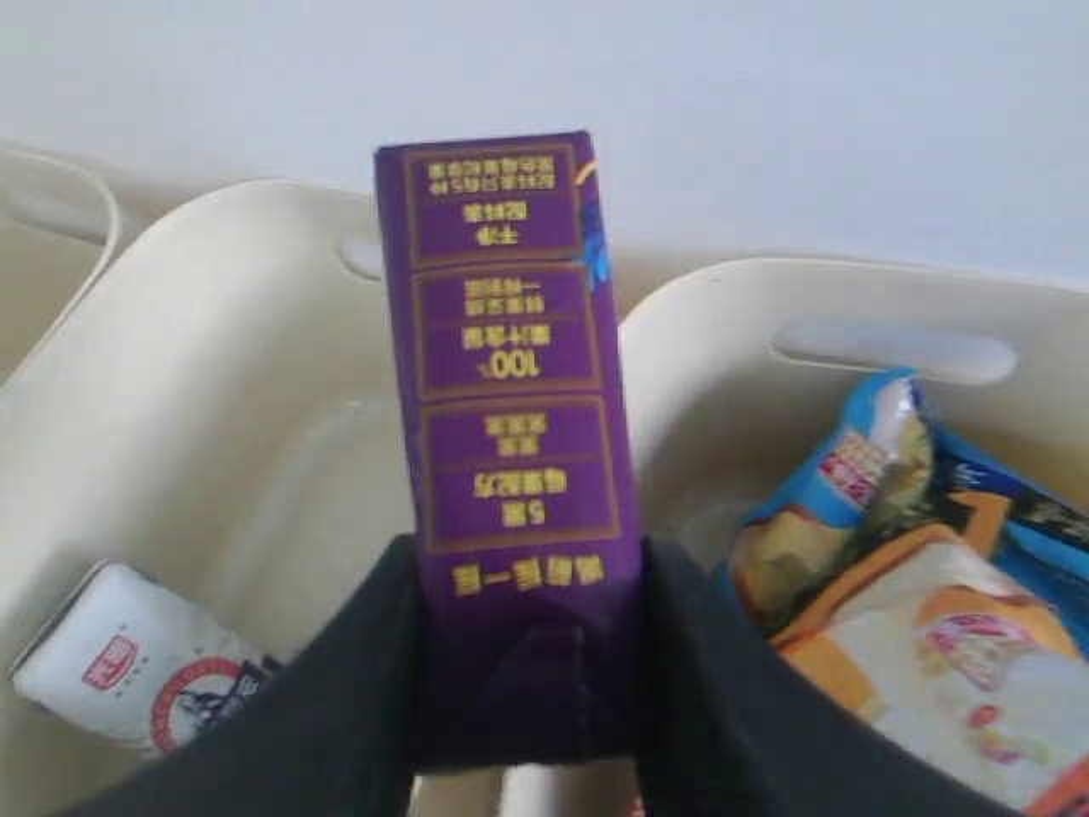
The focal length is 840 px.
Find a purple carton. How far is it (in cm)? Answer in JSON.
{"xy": [494, 234], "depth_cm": 10.5}
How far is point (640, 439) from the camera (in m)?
0.293
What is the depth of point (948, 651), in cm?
17.5
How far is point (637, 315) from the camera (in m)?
0.262
